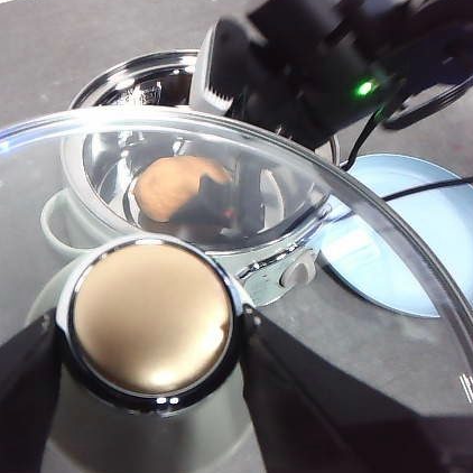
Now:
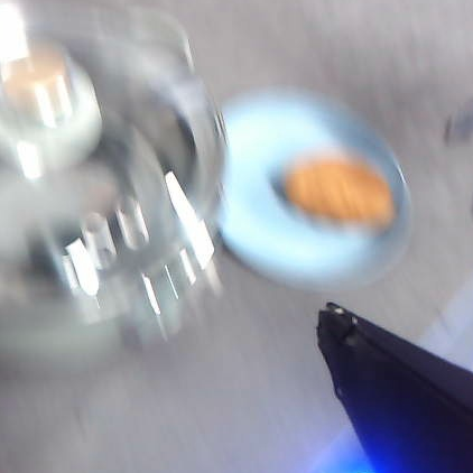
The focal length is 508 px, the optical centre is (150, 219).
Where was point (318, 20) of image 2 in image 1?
[455, 109]
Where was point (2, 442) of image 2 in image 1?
on the gripper
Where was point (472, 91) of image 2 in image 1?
out of view
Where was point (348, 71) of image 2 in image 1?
out of view
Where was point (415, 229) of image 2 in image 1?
out of view
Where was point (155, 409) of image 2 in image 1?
hidden
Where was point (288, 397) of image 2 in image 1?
on the gripper
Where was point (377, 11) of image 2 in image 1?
out of view
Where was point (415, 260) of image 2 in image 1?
out of view
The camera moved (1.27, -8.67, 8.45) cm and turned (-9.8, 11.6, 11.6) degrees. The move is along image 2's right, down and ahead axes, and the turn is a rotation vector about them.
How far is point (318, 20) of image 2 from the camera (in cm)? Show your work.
Same point in image 1: (455, 109)
Lens distortion: small
Corrected for the turn = (455, 109) rotated by (9.8, -11.6, -11.6) degrees = (308, -20)
Shift in y = -20 - 20 = -40 px
Pixels from centre = -20 - 219 = -239 px
Depth = (focal length * move down - pixels from centre * move ahead) / shift = (508 * (-8.67) - (-239) * 8.45) / (-40) = (-4404.36 - (-2019.55)) / (-40) = -2384.81 / (-40) = 59.6 cm
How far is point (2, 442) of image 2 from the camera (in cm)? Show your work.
Same point in image 1: it moves with the camera, so can't triangulate
Depth by eye ~ 6.0 cm
